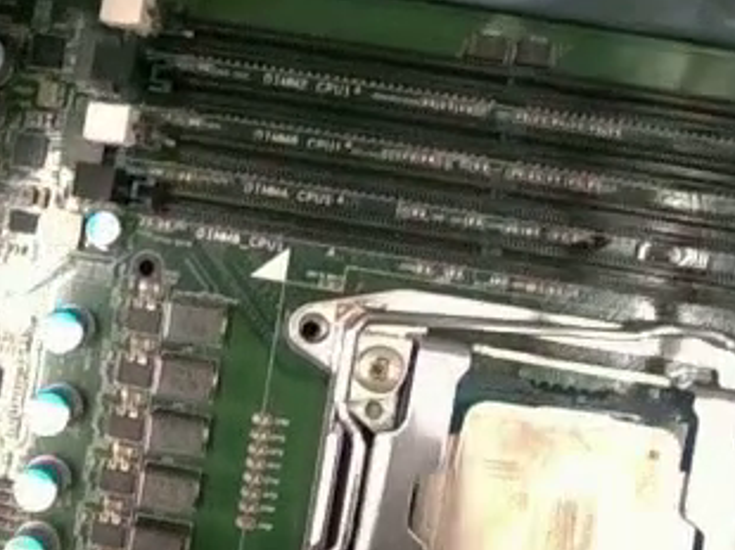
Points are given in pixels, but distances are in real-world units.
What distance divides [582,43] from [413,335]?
0.06 meters

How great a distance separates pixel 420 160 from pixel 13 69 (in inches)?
3.04

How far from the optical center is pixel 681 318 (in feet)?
0.59

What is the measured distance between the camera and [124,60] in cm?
15.2

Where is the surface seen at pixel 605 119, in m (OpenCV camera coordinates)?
(0.042, -0.028, 0.178)

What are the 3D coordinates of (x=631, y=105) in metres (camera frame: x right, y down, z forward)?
(0.047, -0.031, 0.178)

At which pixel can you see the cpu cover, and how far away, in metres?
(373,461), 0.170 metres

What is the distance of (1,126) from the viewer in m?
0.17

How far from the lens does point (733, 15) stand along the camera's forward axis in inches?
6.73

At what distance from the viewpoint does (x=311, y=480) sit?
174mm

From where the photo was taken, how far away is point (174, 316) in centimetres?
16.4

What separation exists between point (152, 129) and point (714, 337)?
4.18 inches

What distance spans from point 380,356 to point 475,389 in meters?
0.02

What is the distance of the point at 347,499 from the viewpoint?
170 millimetres

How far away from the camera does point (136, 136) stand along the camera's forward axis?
0.16 metres
